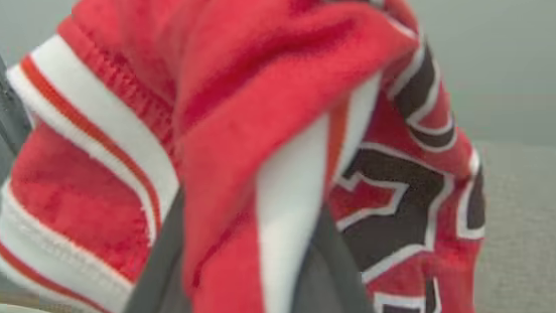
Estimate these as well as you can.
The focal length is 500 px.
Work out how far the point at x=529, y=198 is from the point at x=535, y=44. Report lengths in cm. 29.6 centimeters
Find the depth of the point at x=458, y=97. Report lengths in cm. 60.4 centimeters
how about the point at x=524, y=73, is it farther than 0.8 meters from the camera no
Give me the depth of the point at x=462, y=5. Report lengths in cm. 53.2 centimeters
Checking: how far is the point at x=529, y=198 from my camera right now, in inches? 12.6 inches
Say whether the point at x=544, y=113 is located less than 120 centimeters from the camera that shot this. yes
